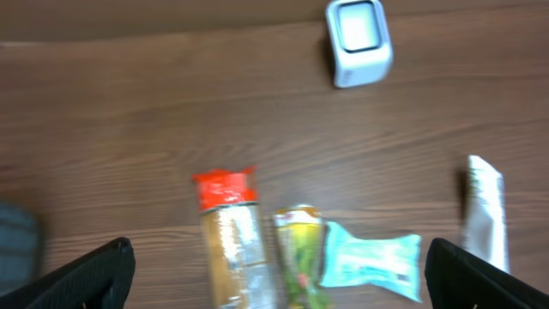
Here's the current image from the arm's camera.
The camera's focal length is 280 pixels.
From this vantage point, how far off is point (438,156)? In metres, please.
About 0.453 m
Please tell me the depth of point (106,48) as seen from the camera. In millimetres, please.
About 539 mm
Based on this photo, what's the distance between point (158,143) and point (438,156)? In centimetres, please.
About 46.3 cm
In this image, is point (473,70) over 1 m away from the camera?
No
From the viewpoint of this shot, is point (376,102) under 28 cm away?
No
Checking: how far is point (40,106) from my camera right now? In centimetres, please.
About 49.2 cm
